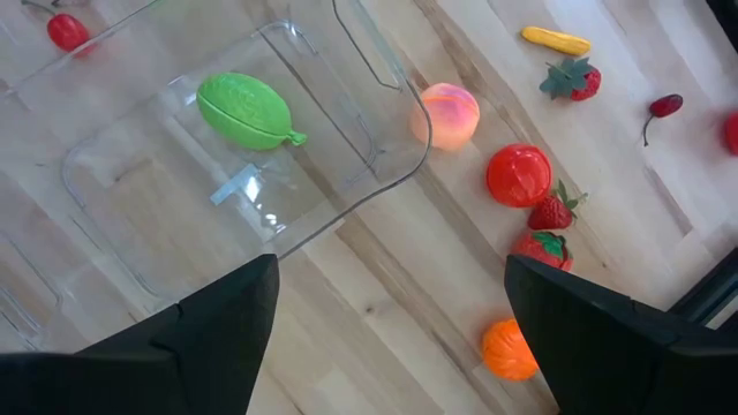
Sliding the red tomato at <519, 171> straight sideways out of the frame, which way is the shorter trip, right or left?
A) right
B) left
A
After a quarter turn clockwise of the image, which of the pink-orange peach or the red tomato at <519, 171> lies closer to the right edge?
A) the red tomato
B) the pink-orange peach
B
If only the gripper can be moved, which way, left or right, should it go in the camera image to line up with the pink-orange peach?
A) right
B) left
A
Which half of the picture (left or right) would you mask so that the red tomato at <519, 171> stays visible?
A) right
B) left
B
